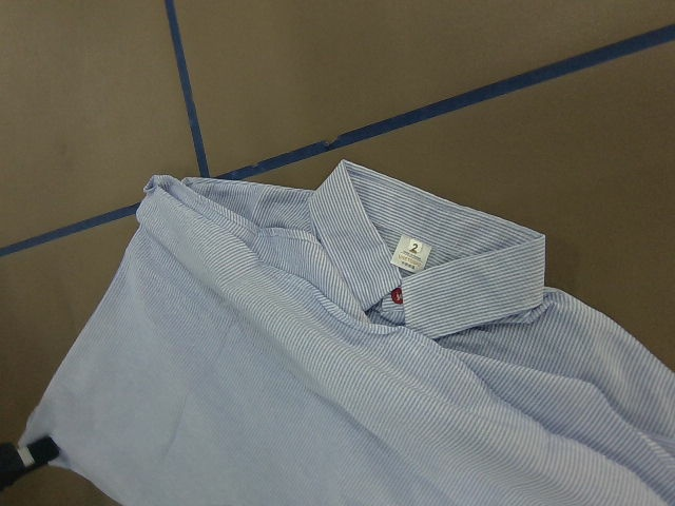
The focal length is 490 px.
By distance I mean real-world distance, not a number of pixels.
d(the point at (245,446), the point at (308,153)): 24.7 cm
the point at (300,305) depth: 36.7 cm
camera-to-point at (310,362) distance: 35.3 cm
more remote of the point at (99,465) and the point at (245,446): the point at (99,465)
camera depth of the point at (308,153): 40.2 cm
